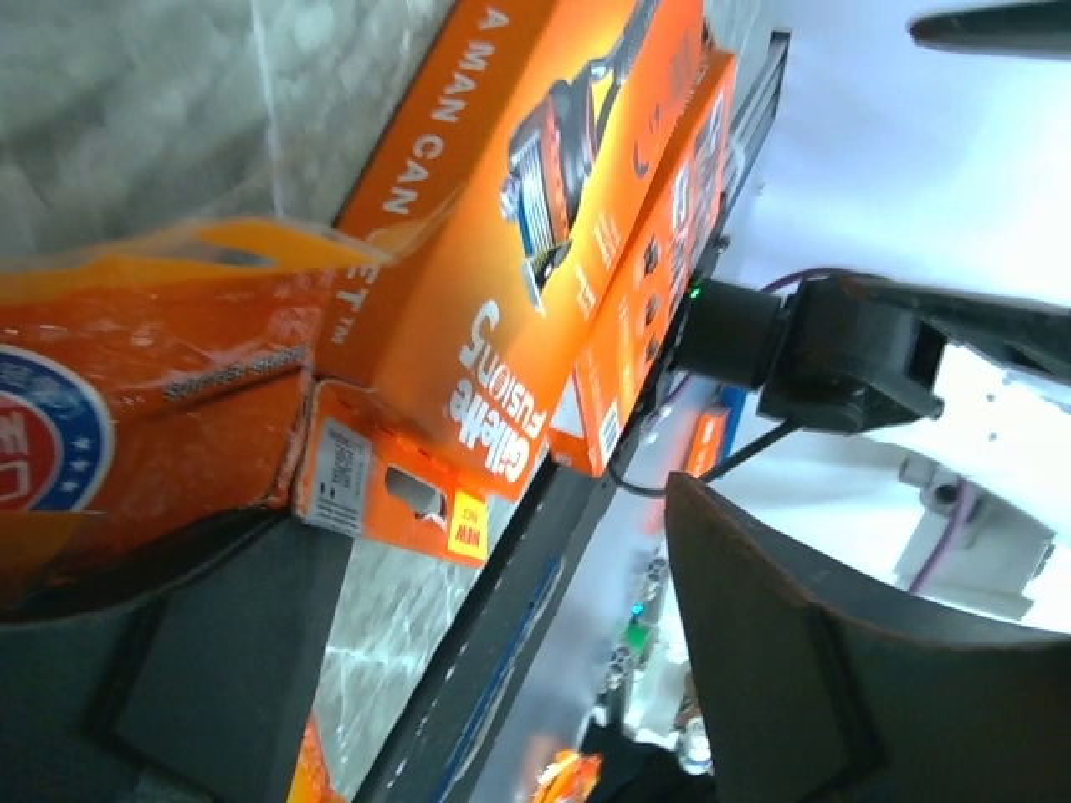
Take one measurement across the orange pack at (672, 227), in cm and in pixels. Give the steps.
Real size ≈ 18.8 cm
Edges: (571, 465), (732, 86)
Apparent size = √((732 - 571)² + (465 - 86)²) = 412 px
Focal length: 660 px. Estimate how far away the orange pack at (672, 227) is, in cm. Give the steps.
Distance = focal length · real size / apparent size = 660 · 18.8 / 412 = 30.1 cm
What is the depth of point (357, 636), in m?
0.189
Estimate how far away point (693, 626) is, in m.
0.123
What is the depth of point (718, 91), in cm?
27.8
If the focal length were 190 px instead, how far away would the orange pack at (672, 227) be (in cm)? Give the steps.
Distance = focal length · real size / apparent size = 190 · 18.8 / 412 = 8.7 cm
